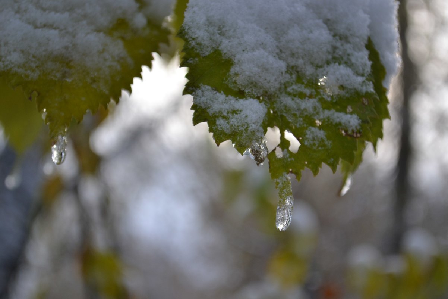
Operator: How far do you reckon the green leaf near column 287, row 114 is from the icicle near column 284, row 202?
Robot: 22 mm
Operator: depth check: pixel column 8, row 96 vs the green leaf near column 287, row 114, which is farther
Robot: Pixel column 8, row 96
Operator: what is distance of the icicle near column 284, row 202 to the camera
Robot: 133 mm
Operator: Tell me the distance between the camera and pixel column 250, row 123.
Robot: 130 mm
Operator: Depth estimate for pixel column 226, row 36, please.
Robot: 134 mm
Operator: does the camera sit more than 100 mm from pixel column 81, row 6
Write 1 for yes and 0 for no.
Robot: 1
